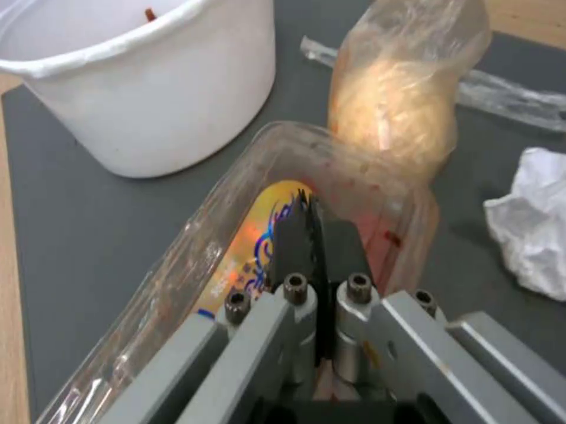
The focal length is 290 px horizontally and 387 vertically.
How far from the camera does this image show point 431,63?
0.153m

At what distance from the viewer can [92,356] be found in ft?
0.540

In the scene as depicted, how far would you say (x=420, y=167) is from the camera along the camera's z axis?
161 millimetres

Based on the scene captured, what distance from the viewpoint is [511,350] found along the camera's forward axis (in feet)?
0.211

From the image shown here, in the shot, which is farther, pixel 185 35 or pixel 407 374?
pixel 185 35

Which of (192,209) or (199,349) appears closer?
(199,349)

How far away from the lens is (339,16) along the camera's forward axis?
31.9 cm

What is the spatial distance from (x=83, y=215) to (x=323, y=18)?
281 mm

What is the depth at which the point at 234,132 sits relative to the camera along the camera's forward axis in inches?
9.35

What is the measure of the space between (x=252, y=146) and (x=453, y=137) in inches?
5.22

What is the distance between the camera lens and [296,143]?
0.643 ft

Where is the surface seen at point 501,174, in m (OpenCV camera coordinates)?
(0.132, -0.017, 0.172)

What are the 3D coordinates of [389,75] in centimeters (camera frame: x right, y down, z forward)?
(5.7, -5.5, 15.2)

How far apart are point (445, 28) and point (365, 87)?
0.048 m

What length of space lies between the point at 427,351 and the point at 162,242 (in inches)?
6.83

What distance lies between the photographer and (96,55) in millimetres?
149

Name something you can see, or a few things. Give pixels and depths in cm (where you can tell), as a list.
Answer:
- white bowl (159, 112): 18.8 cm
- clear plastic wrapper (508, 100)
- crumpled white tissue (532, 219): 11.9 cm
- clear clamshell tray (176, 278)

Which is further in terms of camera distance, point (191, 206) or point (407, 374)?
point (191, 206)
